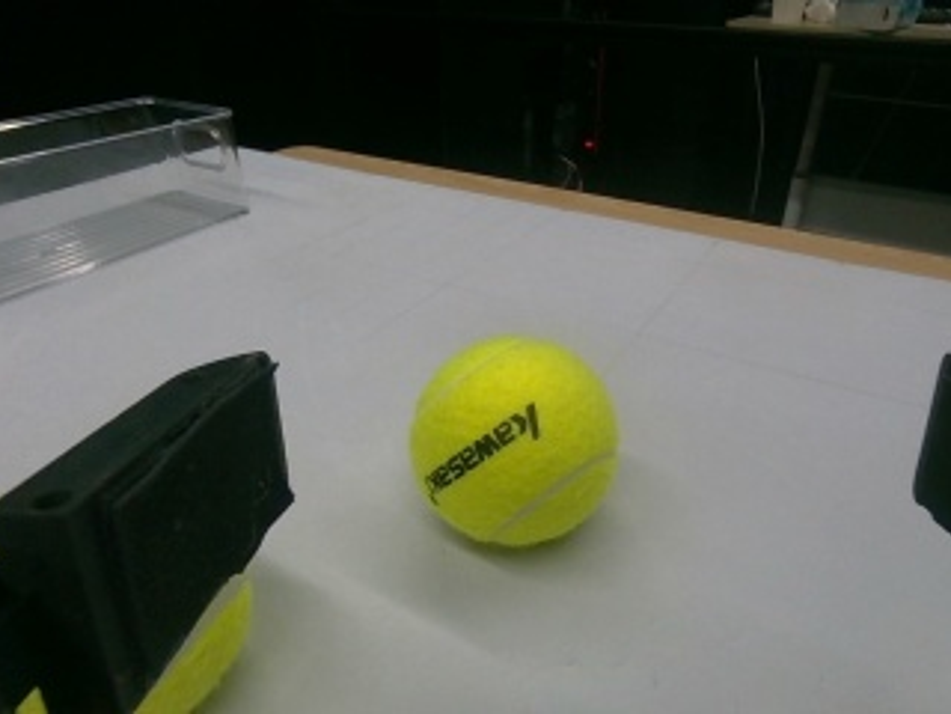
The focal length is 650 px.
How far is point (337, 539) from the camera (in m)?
0.214
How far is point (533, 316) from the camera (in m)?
0.347
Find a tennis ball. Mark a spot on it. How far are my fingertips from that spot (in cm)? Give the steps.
Where the fingertips would meet: pixel (596, 394), depth ≈ 11.2 cm
Tennis ball: pixel (512, 426), depth ≈ 17.7 cm
Ahead = object depth - fingertip depth = 17.7 - 11.2 = 6.5 cm
Right of the fingertips ≈ -1.8 cm
Down from the fingertips ≈ 1.3 cm
Straight-line distance = sqrt(ahead^2 + right^2 + down^2) = sqrt(6.5^2 + (-1.8)^2 + 1.3^2) = 6.9 cm
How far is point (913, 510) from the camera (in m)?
0.230
